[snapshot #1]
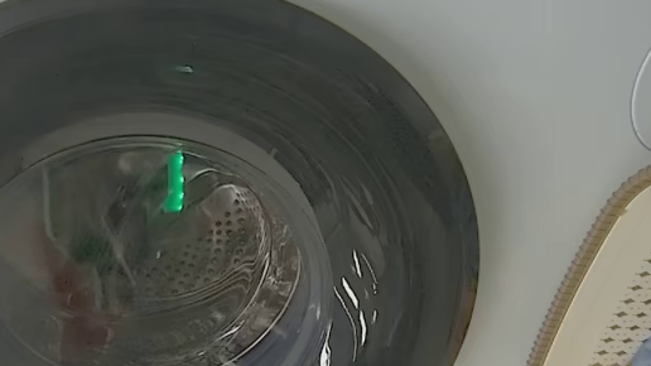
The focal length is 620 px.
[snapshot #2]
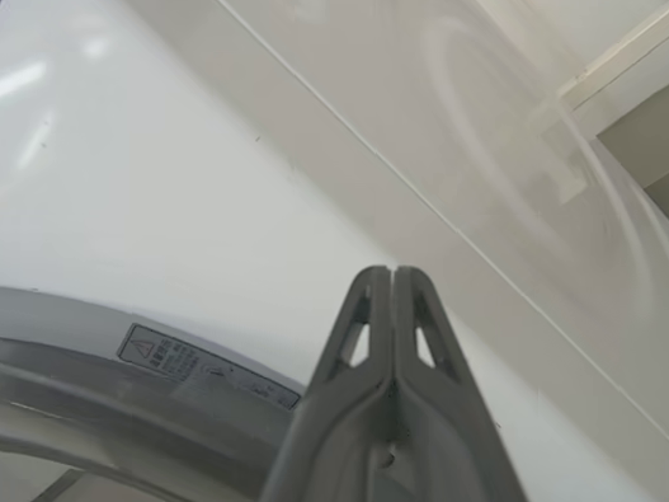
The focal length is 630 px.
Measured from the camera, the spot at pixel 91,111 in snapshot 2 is 18.3 centimetres away.
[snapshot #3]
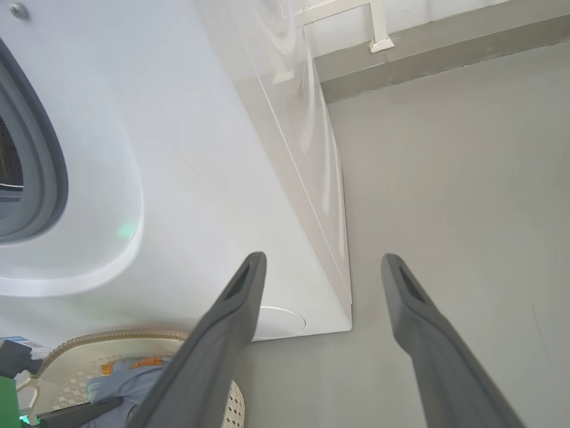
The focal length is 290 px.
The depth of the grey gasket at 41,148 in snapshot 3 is 21.8 centimetres.
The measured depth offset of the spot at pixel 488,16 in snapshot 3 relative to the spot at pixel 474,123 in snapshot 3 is 19.3 centimetres.
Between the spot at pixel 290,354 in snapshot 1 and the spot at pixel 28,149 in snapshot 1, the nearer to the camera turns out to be the spot at pixel 28,149 in snapshot 1.
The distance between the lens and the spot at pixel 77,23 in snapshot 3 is 13.8 centimetres.
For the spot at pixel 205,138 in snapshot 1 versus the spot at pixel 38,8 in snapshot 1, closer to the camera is the spot at pixel 38,8 in snapshot 1.
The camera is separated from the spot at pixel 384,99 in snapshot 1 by 38.7 centimetres.
